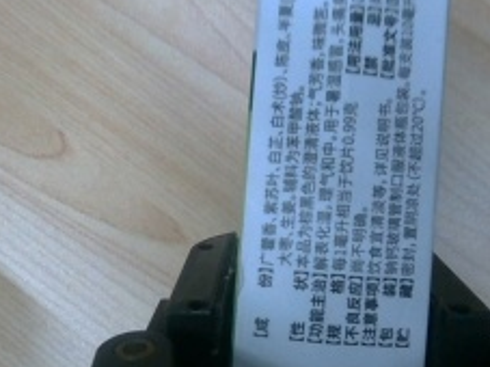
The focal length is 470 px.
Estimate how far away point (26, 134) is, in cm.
16.0
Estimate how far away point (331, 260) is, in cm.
7.0
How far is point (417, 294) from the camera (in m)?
0.070
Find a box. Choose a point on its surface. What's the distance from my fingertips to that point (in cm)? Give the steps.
Where the fingertips would meet: pixel (297, 279), depth ≈ 11.2 cm
Box: pixel (335, 253), depth ≈ 7.0 cm
Ahead = object depth - fingertip depth = 7.0 - 11.2 = -4.2 cm
Right of the fingertips ≈ 0.2 cm
Down from the fingertips ≈ -0.6 cm
Total distance = √(ahead² + right² + down²) = √((-4.2)² + 0.2² + (-0.6)²) = 4.2 cm
